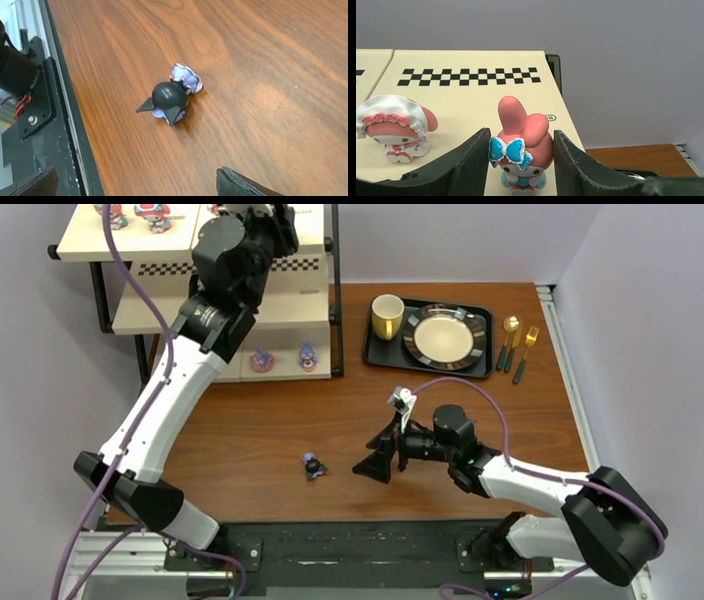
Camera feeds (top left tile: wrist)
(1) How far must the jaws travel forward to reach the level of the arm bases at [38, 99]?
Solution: ~0.229 m
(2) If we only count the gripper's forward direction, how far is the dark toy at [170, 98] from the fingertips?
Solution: ~0.115 m
